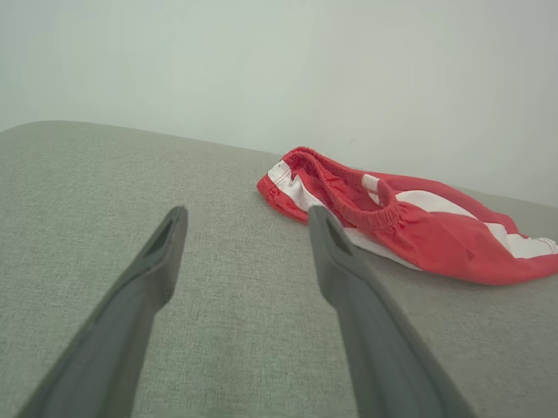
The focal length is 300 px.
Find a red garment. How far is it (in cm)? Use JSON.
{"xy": [407, 217], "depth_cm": 26.7}
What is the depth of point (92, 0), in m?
0.539
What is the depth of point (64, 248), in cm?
23.9
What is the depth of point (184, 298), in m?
0.222
